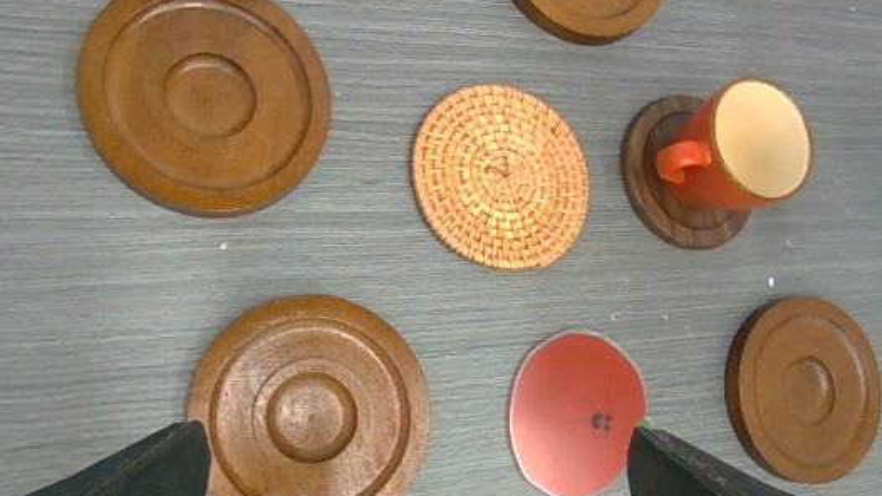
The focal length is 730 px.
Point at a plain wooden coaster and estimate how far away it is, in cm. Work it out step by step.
Position in the image: (802, 367)
Edges: (804, 297), (804, 481)
Size in pixels = 481 - 297 = 184 px
Actual size ≈ 10.7 cm
Depth = focal length · actual size / size in pixels = 730 · 10.7 / 184 = 42.5 cm
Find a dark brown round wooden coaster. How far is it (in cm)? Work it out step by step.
Position in the image: (205, 87)
Edges: (79, 95), (329, 95)
Size in pixels = 329 - 79 = 250 px
Actual size ≈ 10.8 cm
Depth = focal length · actual size / size in pixels = 730 · 10.8 / 250 = 31.5 cm
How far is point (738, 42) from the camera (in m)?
0.440
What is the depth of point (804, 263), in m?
0.440
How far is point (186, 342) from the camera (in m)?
0.318
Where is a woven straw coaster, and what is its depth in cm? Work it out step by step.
Position in the image: (500, 166)
Edges: (500, 86), (500, 267)
Size in pixels = 267 - 86 = 181 px
Actual size ≈ 9.6 cm
Depth = focal length · actual size / size in pixels = 730 · 9.6 / 181 = 38.7 cm
